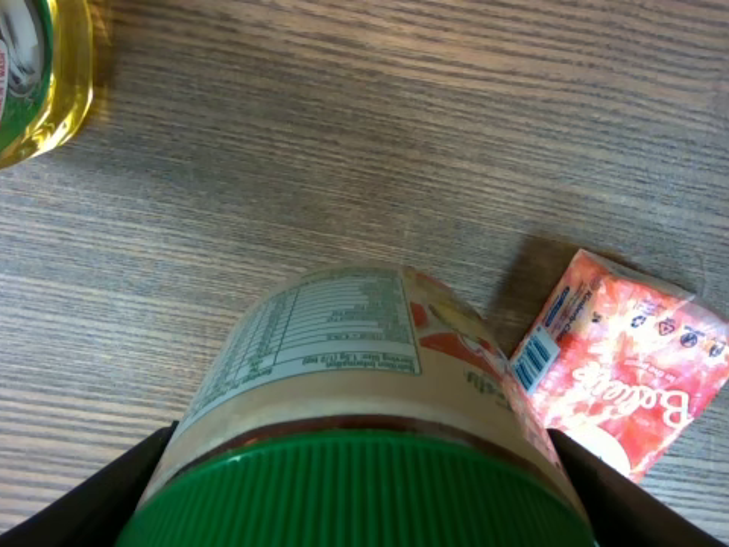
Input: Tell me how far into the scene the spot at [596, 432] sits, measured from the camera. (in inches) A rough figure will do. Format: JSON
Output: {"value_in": 6}
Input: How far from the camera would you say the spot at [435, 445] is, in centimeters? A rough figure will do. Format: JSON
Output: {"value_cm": 6}
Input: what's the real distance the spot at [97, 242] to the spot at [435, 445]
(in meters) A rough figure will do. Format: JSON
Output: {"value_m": 0.14}
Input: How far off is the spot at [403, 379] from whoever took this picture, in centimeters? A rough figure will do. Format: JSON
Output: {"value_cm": 7}
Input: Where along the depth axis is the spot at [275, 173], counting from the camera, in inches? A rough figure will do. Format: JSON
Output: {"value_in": 6}
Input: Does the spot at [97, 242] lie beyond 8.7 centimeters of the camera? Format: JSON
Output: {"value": true}
